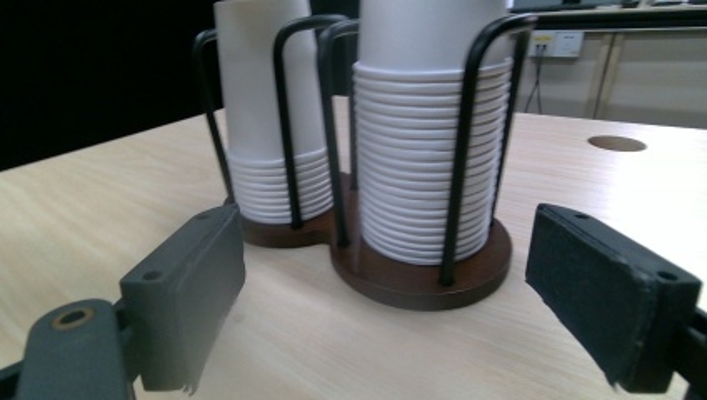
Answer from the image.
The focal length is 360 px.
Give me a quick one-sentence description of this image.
A gripper's two dark jaws are open in front of a brown-based holder with black rails, holding two stacks of white cups on a light wood table.
Check the photo: how much farther is the surface at [299, 170] than the surface at [350, 322]? (in cm) A rough figure will do. Use a full sentence.
Taking the surface at [350, 322] as the reference, the surface at [299, 170] is farther away by 5 centimetres.
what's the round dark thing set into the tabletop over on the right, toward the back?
It looks like a round brown cover or hole in the tabletop, possibly a cable grommet.
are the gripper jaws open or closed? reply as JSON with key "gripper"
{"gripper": "open"}
